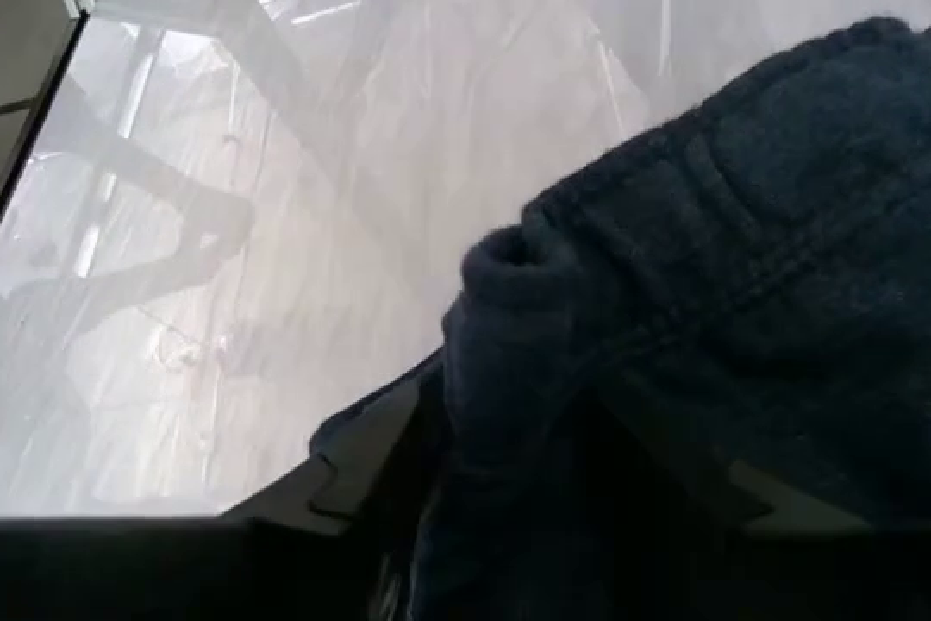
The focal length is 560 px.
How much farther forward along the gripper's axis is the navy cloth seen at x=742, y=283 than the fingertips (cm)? 0.8 cm
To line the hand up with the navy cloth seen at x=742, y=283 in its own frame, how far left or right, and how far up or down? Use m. 0.047 m right / 0.023 m up
